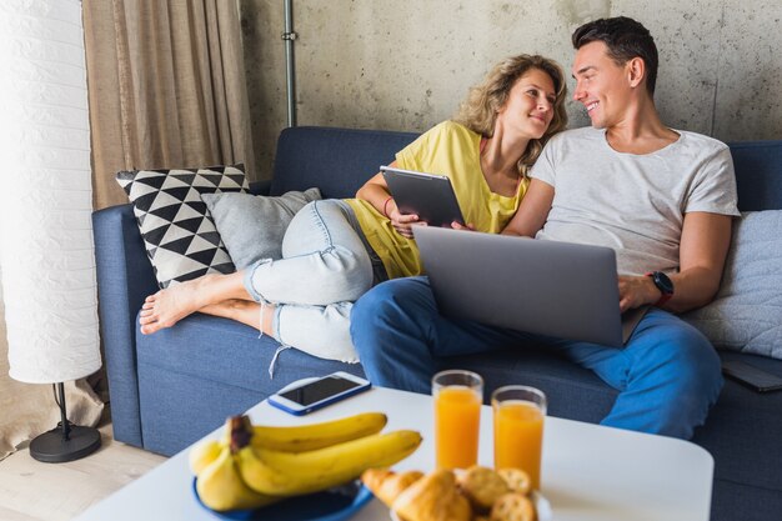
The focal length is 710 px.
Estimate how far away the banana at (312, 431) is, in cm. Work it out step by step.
Edge pixels: (251, 442), (384, 426)
Actual size: about 16.1 cm
Apparent size = sqrt((384 - 251)^2 + (442 - 426)^2) = 134 px
Distance = focal length * actual size / apparent size = 710 * 16.1 / 134 = 85.3 cm
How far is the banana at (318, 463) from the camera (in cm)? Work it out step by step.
Edge pixels: (238, 467), (418, 448)
Actual size: about 20.2 cm
Apparent size = sqrt((418 - 238)^2 + (467 - 448)^2) = 181 px
Distance = focal length * actual size / apparent size = 710 * 20.2 / 181 = 79.2 cm
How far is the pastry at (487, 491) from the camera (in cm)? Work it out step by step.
Edge pixels: (463, 470), (490, 509)
Actual size: about 4.7 cm
Apparent size = sqrt((490 - 463)^2 + (509 - 470)^2) = 47 px
Distance = focal length * actual size / apparent size = 710 * 4.7 / 47 = 71.0 cm
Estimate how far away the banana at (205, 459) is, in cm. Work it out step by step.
Edge pixels: (192, 472), (225, 444)
Actual size: about 5.0 cm
Apparent size = sqrt((225 - 192)^2 + (472 - 444)^2) = 43 px
Distance = focal length * actual size / apparent size = 710 * 5.0 / 43 = 82.6 cm
